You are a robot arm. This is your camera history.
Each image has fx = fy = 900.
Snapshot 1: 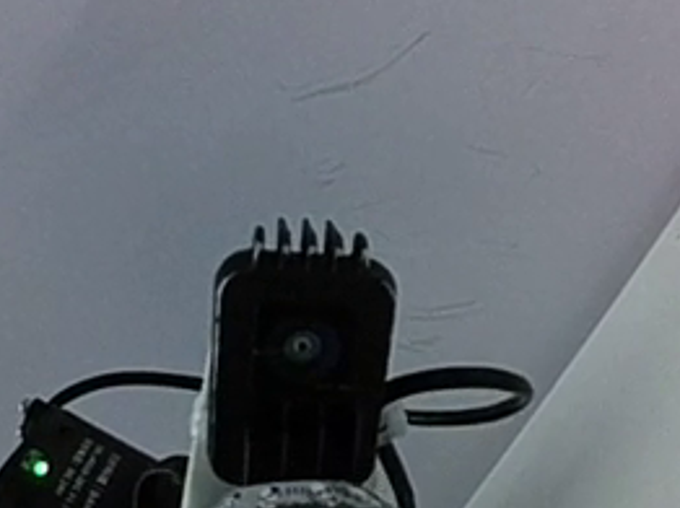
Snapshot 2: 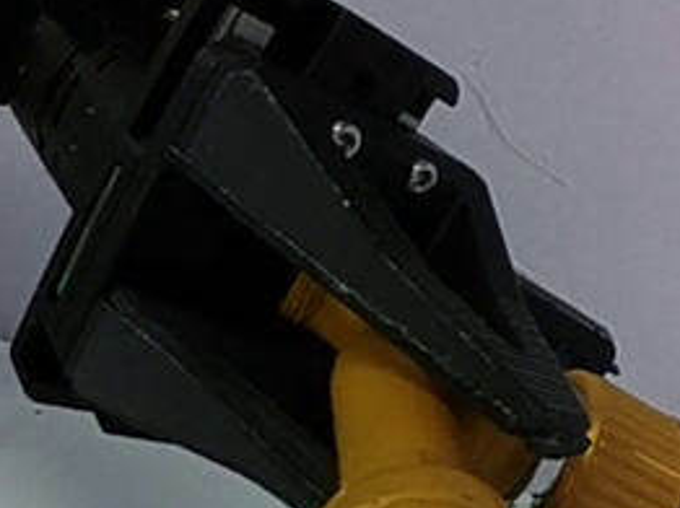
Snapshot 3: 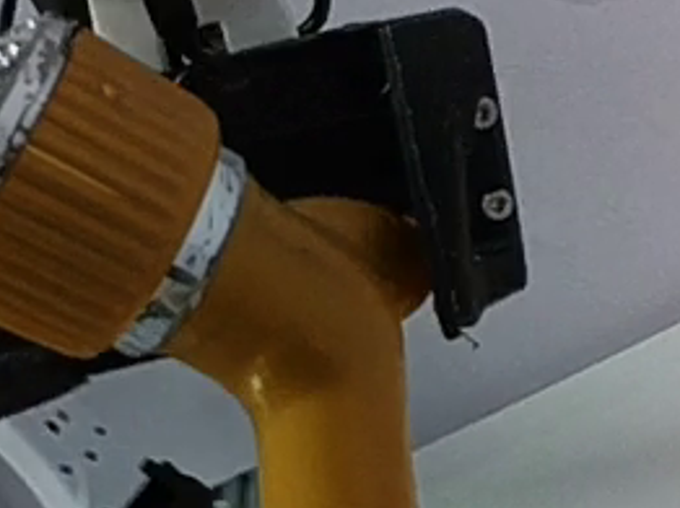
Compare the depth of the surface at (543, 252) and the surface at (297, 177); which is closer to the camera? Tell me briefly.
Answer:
The surface at (297, 177) is nearer.
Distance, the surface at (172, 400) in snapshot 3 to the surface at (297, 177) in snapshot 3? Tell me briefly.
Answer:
Roughly 57.4 centimetres in a straight line.
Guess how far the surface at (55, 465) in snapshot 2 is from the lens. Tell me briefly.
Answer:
It's roughly 58.3 centimetres from the lens.
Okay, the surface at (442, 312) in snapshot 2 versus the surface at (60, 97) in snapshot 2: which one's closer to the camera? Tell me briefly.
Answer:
The surface at (442, 312) in snapshot 2, by the look of it.
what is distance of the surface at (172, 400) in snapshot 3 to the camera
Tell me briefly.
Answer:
It's 74.7 centimetres away.
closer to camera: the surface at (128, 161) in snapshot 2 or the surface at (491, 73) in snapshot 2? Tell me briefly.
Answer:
The surface at (128, 161) in snapshot 2, by the look of it.
